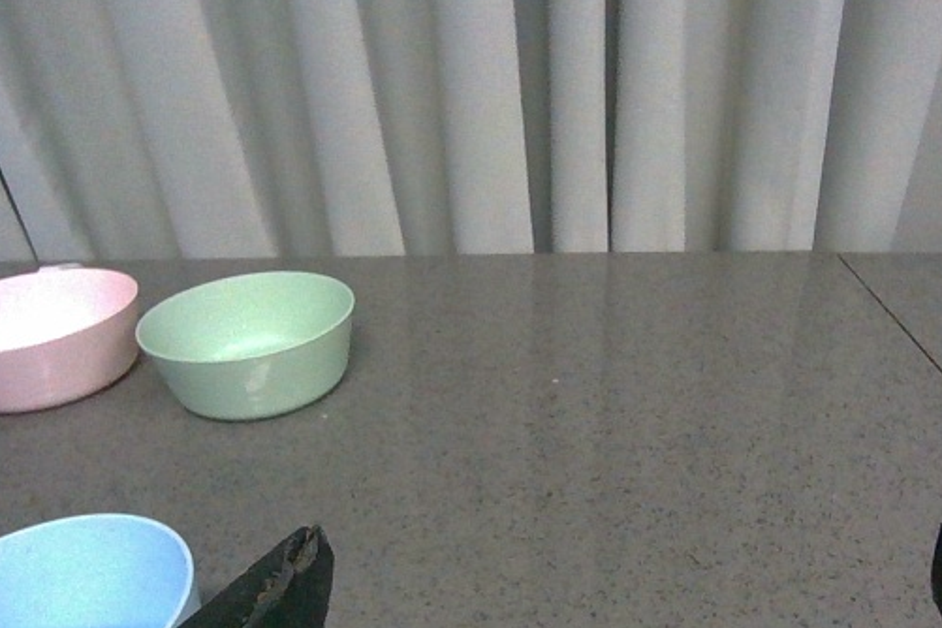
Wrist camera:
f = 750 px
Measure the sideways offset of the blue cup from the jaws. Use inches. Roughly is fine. 6 inches to the left, approximately.
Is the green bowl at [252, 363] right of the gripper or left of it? It's left for the green bowl.
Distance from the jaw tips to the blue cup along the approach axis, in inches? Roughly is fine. 3 inches forward.
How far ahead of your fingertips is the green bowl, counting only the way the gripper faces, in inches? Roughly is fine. Close to 10 inches.
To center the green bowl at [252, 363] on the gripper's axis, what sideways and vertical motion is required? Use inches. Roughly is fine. You'd move 6 inches to the left and 5 inches down.
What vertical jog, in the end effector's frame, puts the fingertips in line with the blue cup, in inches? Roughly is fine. 4 inches down in the wrist view.
